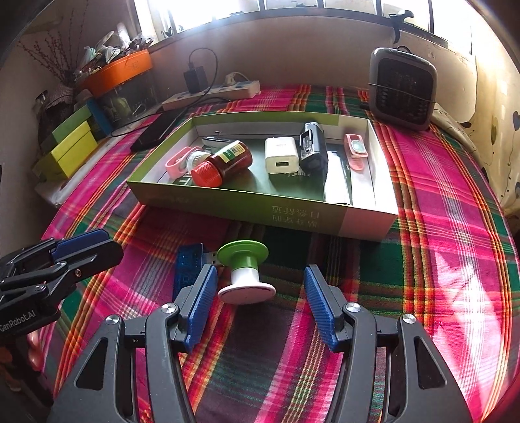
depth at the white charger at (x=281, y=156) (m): 0.182
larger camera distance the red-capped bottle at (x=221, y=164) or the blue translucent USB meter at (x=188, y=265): red-capped bottle
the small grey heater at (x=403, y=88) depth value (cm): 19.7
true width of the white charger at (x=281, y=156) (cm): 3.2
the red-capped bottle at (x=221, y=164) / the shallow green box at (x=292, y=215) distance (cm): 8.1
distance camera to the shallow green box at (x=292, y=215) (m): 0.140
